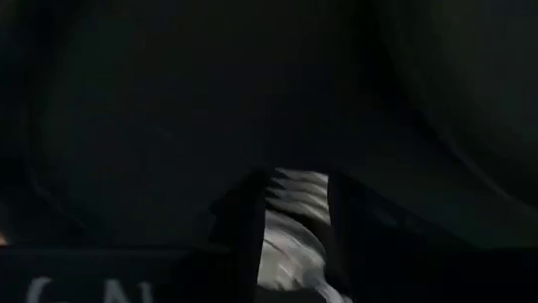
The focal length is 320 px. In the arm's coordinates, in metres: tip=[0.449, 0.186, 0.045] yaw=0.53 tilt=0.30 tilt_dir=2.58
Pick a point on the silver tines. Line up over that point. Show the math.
Silver tines: pixel (298, 189)
Where the gripper would land: (307, 165)
Error right in the picture ≈ -0.004 m
Error up in the picture ≈ -0.011 m
Picture right, in the arm's axes = (cos(yaw), sin(yaw)) = (cos(0.53), sin(0.53)) = (0.863, 0.506)
Picture up, in the arm's axes = (-sin(yaw), cos(yaw)) = (-0.506, 0.863)
Move = error right × picture right + error up × picture up = -0.004 × (0.863, 0.506) + (-0.011) × (-0.506, 0.863) = (0.002, -0.012) m
Target = tip + move = (0.449, 0.186) + (0.002, -0.012) = (0.451, 0.174) m
Distance to move = √(0.002² + (-0.012)²) = 0.012 m
Lined up to begin with (within 0.02 m)? 0.012 < 0.02, so yes
